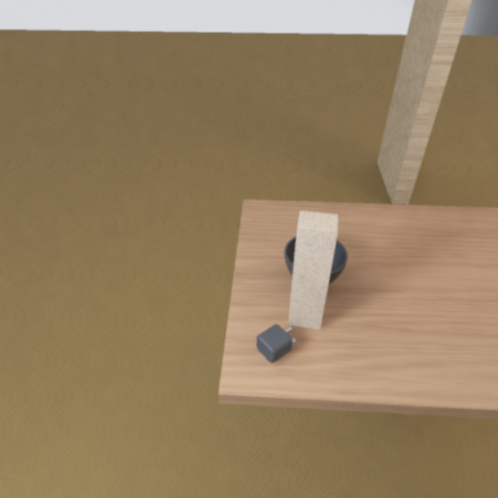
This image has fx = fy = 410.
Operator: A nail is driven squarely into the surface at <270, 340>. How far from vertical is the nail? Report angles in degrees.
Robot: 1°
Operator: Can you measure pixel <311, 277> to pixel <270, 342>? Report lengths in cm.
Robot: 12.2 centimetres
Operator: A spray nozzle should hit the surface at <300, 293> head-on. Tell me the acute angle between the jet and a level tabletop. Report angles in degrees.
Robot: 0°
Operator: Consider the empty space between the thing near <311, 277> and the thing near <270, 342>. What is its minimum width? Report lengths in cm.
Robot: 2.0 centimetres
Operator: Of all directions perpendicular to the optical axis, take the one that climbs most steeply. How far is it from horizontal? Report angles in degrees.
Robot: 49°
